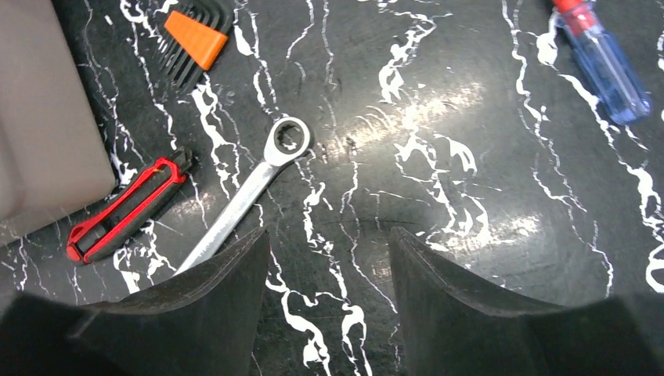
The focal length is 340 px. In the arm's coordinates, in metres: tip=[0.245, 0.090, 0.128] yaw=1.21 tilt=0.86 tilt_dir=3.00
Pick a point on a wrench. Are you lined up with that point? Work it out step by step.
Wrench: pixel (279, 154)
Spot straight below the gripper: (365, 209)
Gap right in the image ≈ -0.065 m
Gap up in the image ≈ 0.043 m
Image right, in the arm's axes = (cos(yaw), sin(yaw)) = (cos(1.21), sin(1.21)) = (0.353, 0.936)
Image up, in the arm's axes = (-sin(yaw), cos(yaw)) = (-0.936, 0.353)
Move = gap right × image right + gap up × image up = -0.065 × (0.353, 0.936) + 0.043 × (-0.936, 0.353) = (-0.063, -0.046) m
New position = tip + move = (0.245, 0.090) + (-0.063, -0.046) = (0.182, 0.044) m
Distance to move = √((-0.063)² + (-0.046)²) = 0.078 m
Lined up (within 0.02 m)? 0.078 ≥ 0.02, so no
